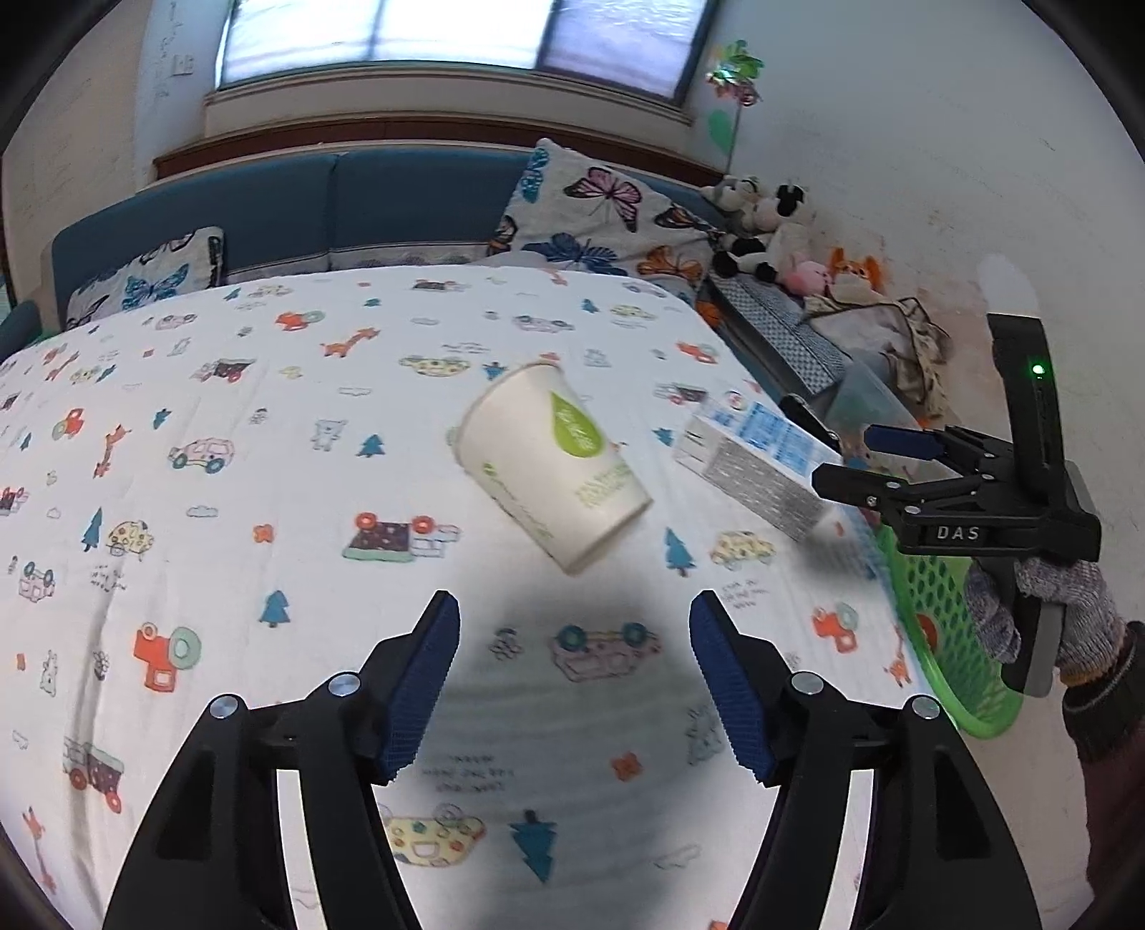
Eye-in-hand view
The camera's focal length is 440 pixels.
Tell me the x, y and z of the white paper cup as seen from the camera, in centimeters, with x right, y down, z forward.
(-0.7, -0.9, 18.6)
